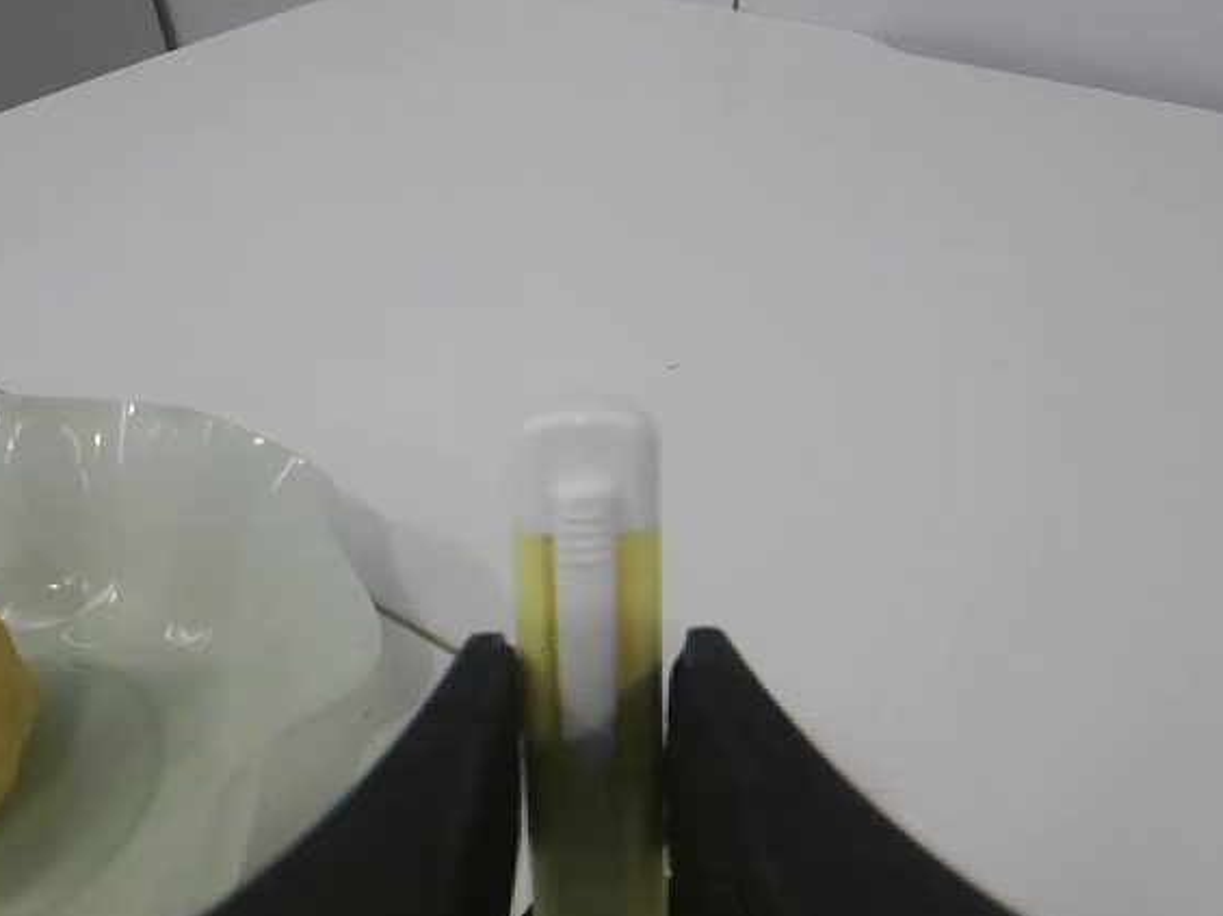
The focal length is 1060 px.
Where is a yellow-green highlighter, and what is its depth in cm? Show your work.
Location: (589, 700)
Edge pixels: (527, 707), (661, 705)
Apparent size = √((661 - 527)² + (707 - 705)²) = 134 px
Real size ≈ 1.4 cm
Distance = focal length × real size / apparent size = 1060 × 1.4 / 134 = 11.1 cm
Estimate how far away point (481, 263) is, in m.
0.52
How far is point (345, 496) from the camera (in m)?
0.39
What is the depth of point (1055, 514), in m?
0.37
